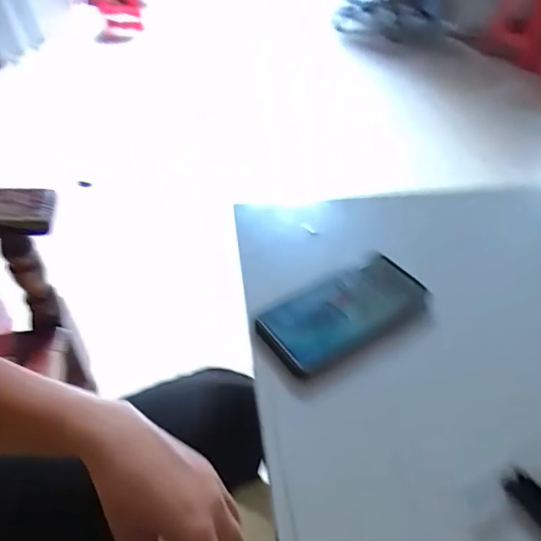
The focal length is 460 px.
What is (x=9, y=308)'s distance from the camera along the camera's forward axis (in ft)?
2.350

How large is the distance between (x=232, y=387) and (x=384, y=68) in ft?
6.749

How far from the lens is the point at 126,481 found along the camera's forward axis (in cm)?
29.4

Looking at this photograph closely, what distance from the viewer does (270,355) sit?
1.356 ft

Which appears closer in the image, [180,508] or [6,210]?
[180,508]

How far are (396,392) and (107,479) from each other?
1.442 ft

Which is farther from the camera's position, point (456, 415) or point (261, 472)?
point (456, 415)

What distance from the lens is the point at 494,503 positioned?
32.2 centimetres

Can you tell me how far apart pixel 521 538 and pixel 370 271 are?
0.254 m

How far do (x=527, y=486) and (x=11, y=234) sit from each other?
0.638 m

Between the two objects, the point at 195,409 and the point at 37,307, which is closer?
the point at 195,409

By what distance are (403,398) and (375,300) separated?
247 mm

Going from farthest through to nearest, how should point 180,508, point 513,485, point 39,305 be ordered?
point 39,305
point 513,485
point 180,508

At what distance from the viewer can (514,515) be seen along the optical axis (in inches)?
12.51

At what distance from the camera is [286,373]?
0.401m

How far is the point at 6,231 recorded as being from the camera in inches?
24.04

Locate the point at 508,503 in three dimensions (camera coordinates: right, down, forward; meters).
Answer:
(0.168, 0.164, 0.321)

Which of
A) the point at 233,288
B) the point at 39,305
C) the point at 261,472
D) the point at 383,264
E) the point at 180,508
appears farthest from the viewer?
the point at 233,288

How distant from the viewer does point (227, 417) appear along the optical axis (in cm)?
53.9

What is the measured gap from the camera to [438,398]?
0.622 metres

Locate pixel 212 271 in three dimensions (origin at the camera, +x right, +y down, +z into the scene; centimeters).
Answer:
(-24.7, 0.5, 192.7)

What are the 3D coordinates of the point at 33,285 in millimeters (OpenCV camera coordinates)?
(-366, 23, 704)

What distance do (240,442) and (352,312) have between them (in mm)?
223
